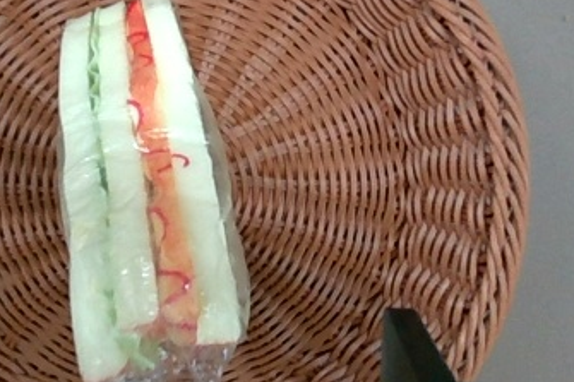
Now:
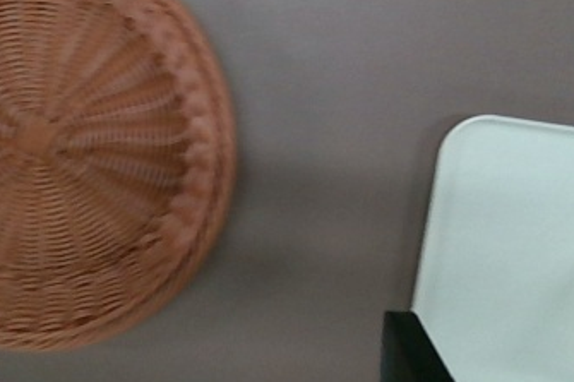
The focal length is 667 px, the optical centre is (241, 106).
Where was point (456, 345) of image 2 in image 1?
out of view
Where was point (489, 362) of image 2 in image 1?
out of view
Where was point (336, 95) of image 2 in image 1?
out of view
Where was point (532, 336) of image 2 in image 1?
out of view
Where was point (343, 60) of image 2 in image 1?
out of view
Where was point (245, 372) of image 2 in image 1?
out of view
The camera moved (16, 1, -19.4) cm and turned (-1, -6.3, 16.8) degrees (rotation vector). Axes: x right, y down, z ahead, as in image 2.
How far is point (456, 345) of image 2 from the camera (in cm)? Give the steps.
Match in image 1: out of view, so can't triangulate
Estimated depth ~ 51.2 cm
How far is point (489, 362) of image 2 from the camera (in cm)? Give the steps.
Match in image 1: out of view, so can't triangulate
Estimated depth ~ 51.3 cm
